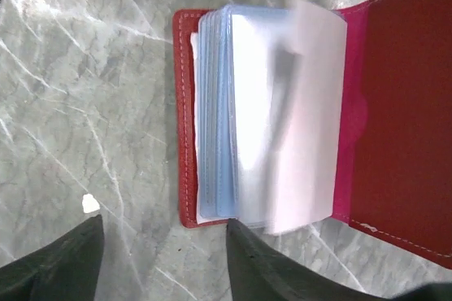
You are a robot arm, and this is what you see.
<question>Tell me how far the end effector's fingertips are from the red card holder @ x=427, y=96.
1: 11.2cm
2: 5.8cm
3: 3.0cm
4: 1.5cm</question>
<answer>1</answer>
